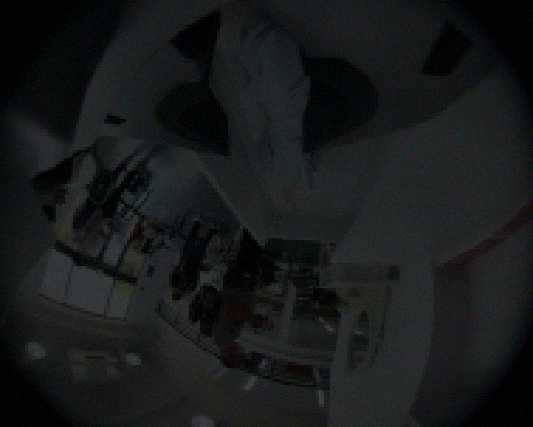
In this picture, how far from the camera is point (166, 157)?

1.25 meters.

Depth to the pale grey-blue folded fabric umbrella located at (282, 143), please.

0.16 meters.

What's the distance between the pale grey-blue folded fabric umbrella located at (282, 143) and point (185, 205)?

2.55 meters.

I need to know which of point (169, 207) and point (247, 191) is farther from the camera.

Point (169, 207).

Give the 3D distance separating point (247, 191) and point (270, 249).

2.82 meters.

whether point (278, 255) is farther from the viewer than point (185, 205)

Yes.

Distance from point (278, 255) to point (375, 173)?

2.94 meters.

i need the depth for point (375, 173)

0.20 meters.

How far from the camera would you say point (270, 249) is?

2.94 meters.

